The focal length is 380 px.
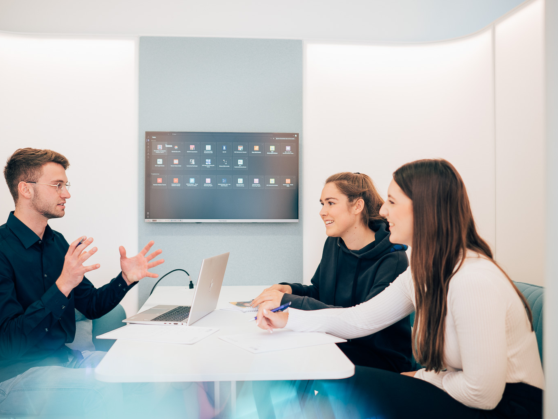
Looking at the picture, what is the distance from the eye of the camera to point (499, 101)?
9.14 feet

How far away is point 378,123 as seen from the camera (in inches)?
117

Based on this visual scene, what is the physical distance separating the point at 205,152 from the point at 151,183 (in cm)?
44

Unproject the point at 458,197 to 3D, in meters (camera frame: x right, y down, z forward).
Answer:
(0.58, -0.04, 1.27)

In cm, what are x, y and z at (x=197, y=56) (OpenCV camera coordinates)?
(-60, -113, 281)

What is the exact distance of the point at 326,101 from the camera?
115 inches

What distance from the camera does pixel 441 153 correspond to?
117 inches

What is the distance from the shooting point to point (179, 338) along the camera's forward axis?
1328mm

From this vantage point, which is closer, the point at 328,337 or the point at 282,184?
the point at 328,337

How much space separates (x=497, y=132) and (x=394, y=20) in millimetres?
1154

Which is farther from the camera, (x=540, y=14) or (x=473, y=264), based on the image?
(x=540, y=14)

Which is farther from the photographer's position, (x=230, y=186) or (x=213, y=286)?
(x=230, y=186)

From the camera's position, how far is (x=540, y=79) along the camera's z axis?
2.47 metres

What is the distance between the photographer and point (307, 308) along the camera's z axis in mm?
1628

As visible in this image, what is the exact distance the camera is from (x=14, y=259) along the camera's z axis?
155 centimetres

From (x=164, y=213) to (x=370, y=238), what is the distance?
1.46 metres

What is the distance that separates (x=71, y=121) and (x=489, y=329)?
9.21 ft

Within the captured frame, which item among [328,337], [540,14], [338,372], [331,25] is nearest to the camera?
[338,372]

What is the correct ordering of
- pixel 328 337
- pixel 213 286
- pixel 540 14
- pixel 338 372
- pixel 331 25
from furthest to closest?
pixel 331 25
pixel 540 14
pixel 213 286
pixel 328 337
pixel 338 372

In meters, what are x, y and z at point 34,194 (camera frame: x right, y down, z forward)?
(-1.13, -0.07, 1.71)

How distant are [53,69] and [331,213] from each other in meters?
2.23

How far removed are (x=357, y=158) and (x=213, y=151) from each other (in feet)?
3.55

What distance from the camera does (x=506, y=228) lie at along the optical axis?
2.74 meters
